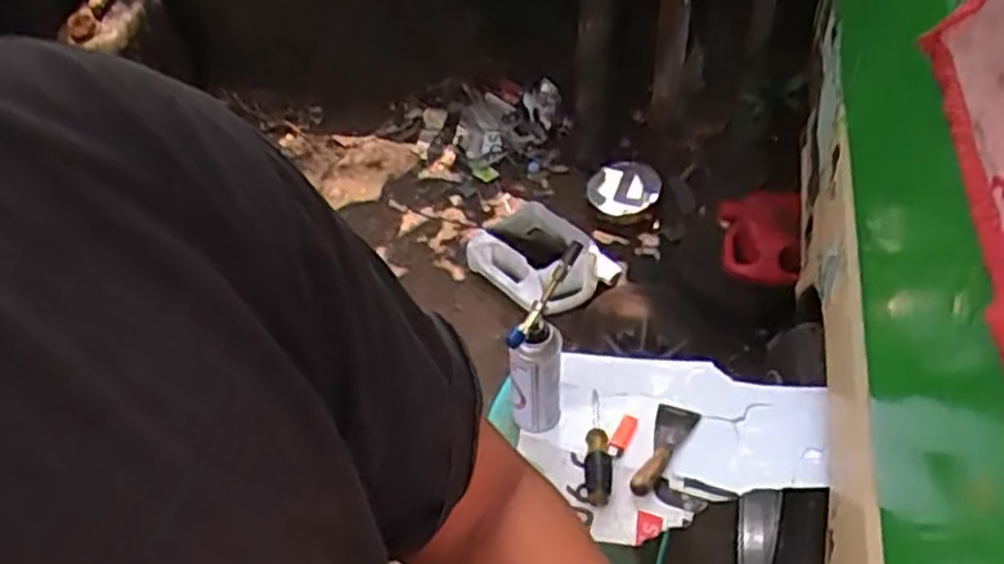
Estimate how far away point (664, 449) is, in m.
1.046
